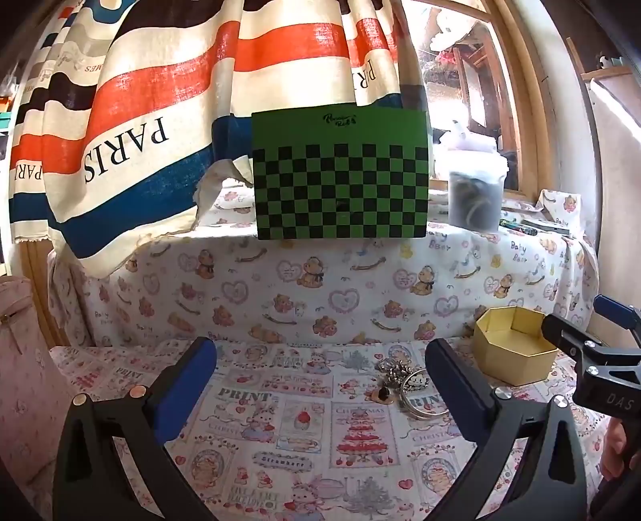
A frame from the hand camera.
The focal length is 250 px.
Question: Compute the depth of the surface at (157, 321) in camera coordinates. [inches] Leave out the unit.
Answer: 12.0

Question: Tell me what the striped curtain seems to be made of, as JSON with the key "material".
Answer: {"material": "fabric"}

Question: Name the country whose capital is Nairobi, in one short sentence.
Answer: Nairobi is the capital of Kenya.

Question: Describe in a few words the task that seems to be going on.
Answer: Picking up or sorting small metal items

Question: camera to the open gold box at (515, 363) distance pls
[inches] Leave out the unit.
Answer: 7.2

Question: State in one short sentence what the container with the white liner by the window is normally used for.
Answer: It is normally used for holding rubbish.

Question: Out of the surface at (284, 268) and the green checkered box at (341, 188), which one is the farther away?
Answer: surface at (284, 268)

